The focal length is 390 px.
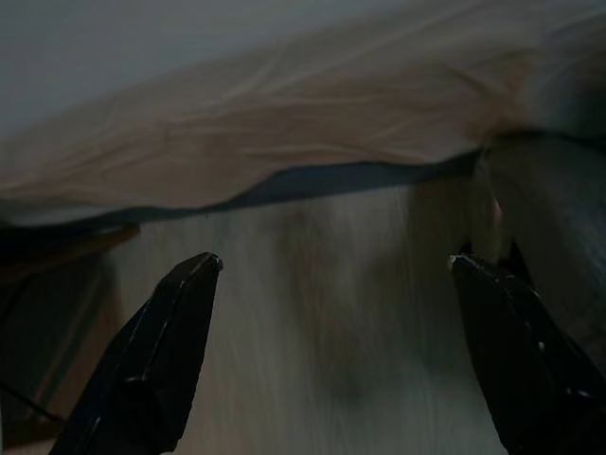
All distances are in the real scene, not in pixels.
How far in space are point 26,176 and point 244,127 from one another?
0.199 m

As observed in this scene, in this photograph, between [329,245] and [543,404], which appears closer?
[543,404]

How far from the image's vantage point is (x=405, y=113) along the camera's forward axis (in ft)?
0.913

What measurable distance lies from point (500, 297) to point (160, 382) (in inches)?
2.82

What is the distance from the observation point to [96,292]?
809 mm

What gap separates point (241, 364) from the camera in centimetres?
69.1

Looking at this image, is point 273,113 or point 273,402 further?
point 273,402

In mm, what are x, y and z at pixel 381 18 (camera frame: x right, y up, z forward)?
(40, 112, 207)

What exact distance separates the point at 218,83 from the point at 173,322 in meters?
0.203

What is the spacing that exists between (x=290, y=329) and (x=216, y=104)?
476 millimetres

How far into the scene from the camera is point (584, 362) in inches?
2.69

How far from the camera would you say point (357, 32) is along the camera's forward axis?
214 mm

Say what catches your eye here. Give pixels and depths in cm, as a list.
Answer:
- pale wooden floor (313, 314): 64.5 cm

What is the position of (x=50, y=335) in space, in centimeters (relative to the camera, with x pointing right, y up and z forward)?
(-53.1, -22.6, 79.8)

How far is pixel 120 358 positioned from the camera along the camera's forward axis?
6.9 centimetres

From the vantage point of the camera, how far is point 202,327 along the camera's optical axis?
0.095 meters

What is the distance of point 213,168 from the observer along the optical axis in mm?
343

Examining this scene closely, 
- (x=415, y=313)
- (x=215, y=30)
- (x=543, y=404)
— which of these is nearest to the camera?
(x=543, y=404)
